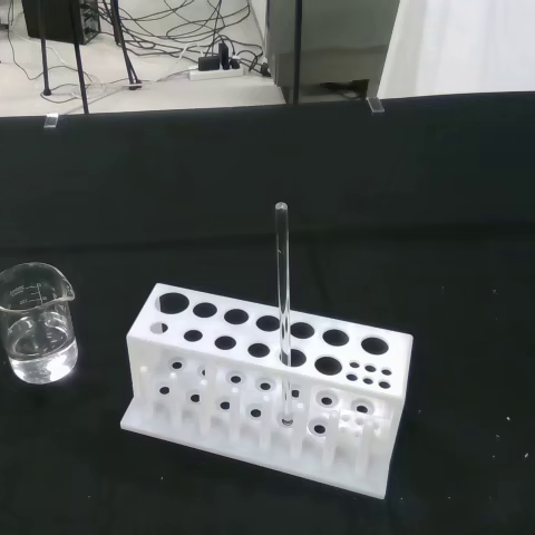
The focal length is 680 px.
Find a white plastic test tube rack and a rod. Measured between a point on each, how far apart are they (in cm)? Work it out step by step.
White plastic test tube rack: at (208, 373), depth ≈ 56.3 cm
Rod: at (280, 208), depth ≈ 43.6 cm
Gap in the image plane ≈ 13.3 cm
Depth gap = 56.3 - 43.6 = 12.7 cm
Total distance = √(gap in the image plane² + depth gap²) = √(13.3² + 12.7²) = 18.4 cm
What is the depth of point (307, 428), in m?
0.556
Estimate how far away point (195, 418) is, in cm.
59.4
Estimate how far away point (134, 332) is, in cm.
57.5
